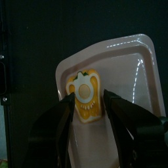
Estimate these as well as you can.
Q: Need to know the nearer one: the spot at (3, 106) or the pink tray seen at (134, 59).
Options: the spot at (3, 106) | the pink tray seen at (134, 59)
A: the pink tray seen at (134, 59)
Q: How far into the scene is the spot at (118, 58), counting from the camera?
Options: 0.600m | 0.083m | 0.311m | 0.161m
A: 0.161m
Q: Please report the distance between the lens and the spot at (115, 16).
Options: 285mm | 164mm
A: 164mm
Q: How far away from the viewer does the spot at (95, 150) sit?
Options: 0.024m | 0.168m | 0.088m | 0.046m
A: 0.168m
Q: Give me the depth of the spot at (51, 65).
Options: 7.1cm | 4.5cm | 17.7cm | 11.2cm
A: 17.7cm
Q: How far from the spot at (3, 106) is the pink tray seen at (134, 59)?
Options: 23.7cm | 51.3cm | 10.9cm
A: 23.7cm
